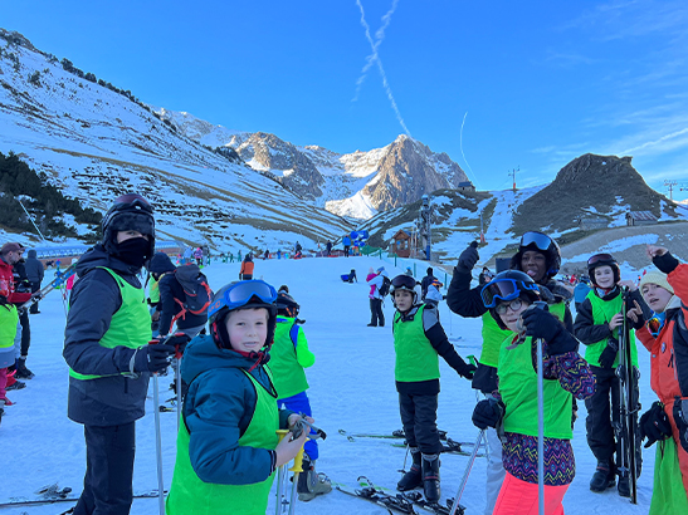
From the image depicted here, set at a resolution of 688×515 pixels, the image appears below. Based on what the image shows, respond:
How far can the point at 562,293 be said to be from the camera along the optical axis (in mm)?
3420

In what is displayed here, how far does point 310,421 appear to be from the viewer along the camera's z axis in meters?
2.07

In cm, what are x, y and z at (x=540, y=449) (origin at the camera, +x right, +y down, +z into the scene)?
(102, 100, 232)

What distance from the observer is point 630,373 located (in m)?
4.05

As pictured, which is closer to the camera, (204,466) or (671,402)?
(204,466)

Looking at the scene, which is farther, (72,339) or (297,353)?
(297,353)

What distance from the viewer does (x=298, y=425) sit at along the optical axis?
77.6 inches

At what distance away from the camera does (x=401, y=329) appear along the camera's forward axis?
4246 millimetres

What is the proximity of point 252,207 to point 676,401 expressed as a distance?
75.9m

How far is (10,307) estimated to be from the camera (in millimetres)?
5955

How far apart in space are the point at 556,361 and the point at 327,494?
2562 millimetres

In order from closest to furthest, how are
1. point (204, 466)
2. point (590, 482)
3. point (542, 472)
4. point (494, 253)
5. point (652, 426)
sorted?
point (204, 466) < point (542, 472) < point (652, 426) < point (590, 482) < point (494, 253)

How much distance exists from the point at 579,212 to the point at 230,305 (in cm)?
7995

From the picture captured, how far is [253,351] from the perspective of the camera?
78.1 inches

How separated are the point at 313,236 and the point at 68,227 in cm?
3557

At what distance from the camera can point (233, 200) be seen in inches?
3014

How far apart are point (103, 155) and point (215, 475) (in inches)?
3486

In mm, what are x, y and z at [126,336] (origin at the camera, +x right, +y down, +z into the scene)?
(-1265, 458, 2631)

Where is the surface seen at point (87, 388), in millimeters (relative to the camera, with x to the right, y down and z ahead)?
(-1444, 740, 2550)

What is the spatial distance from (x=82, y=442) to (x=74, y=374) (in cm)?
328

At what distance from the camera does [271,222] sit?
218 feet

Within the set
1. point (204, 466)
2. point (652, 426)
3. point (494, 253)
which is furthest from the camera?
point (494, 253)

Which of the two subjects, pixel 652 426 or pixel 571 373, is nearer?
pixel 571 373
